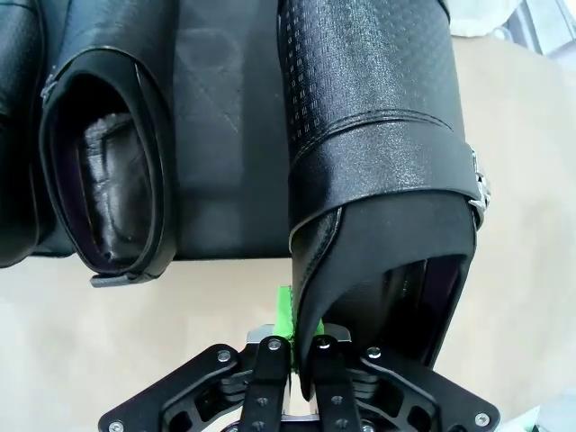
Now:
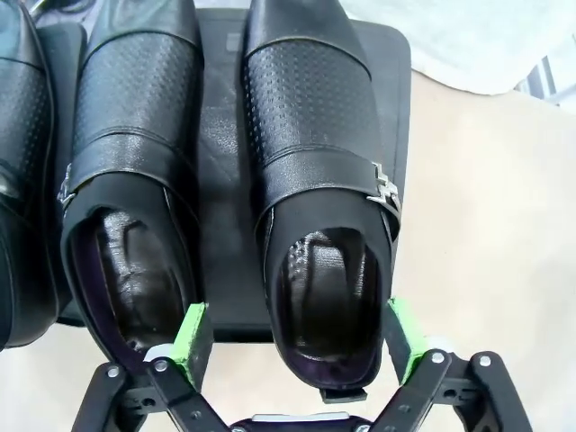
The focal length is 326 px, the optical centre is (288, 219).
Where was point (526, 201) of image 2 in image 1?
[513, 137]
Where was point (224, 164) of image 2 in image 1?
[201, 77]
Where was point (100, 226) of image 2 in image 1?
[80, 136]
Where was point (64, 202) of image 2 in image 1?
[47, 92]
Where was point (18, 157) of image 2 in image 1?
[10, 80]
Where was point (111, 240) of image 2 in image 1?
[90, 149]
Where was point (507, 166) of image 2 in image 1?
[490, 102]
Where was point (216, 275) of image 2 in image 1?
[195, 189]
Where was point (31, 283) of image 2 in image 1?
[12, 200]
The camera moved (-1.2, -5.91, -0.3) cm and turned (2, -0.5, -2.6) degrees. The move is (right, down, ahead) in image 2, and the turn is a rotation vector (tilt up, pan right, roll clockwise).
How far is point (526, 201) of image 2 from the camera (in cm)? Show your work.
Same point in image 1: (513, 137)
Lens distortion: too large to triangulate
Depth by eye ≈ 35.5 cm
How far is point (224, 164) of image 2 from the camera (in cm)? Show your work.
Same point in image 1: (201, 77)
Lens distortion: too large to triangulate
Depth by eye ≈ 22.1 cm
